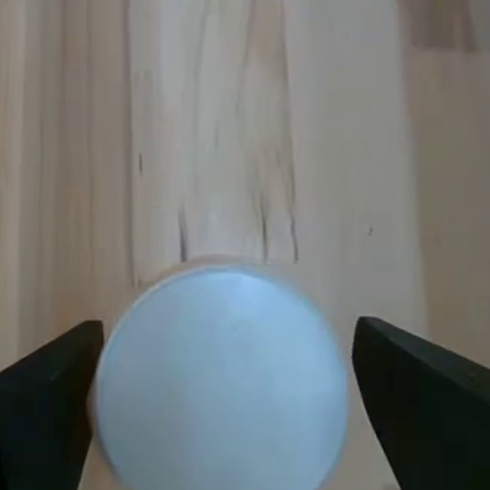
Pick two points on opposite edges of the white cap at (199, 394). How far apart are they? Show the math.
Physical size ≈ 4.4 cm
Edges: (93, 394), (346, 394)
Size in the image = 346 − 93 = 253 px
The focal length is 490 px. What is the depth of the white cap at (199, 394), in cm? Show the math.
Depth = focal length × physical size / size in the image = 490 × 4.4 / 253 = 8.5 cm
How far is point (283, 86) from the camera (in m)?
0.170
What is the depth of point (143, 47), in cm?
16.5
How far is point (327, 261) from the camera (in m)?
0.162
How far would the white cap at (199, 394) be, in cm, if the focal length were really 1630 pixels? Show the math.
Depth = focal length × physical size / size in the image = 1630 × 4.4 / 253 = 28.3 cm
